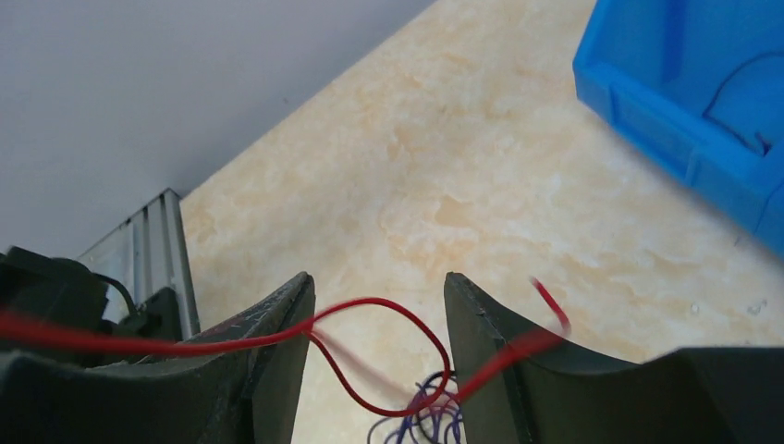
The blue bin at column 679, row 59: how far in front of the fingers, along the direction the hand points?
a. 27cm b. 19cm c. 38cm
b
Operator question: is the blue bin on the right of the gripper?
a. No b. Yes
b
